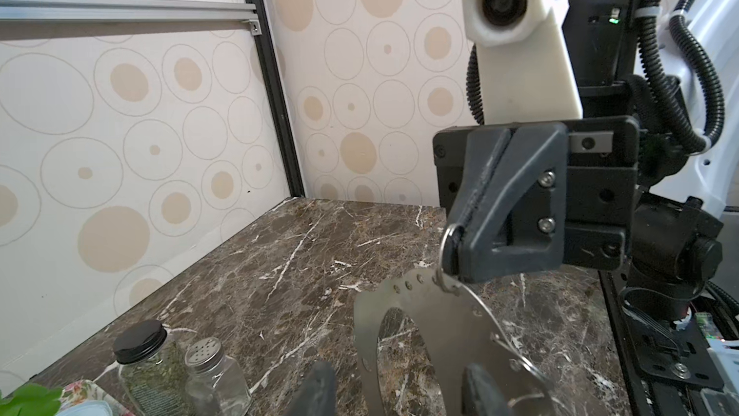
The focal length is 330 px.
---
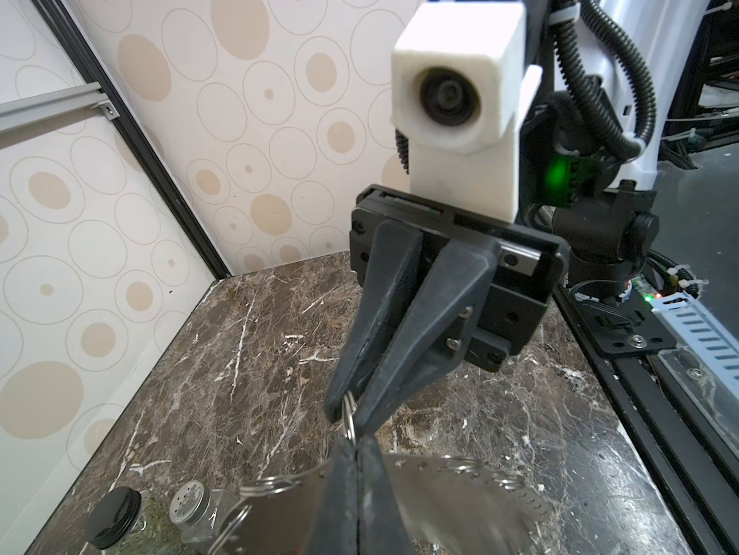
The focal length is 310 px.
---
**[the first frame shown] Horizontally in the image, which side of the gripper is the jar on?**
left

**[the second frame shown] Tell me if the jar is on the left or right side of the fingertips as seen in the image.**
left

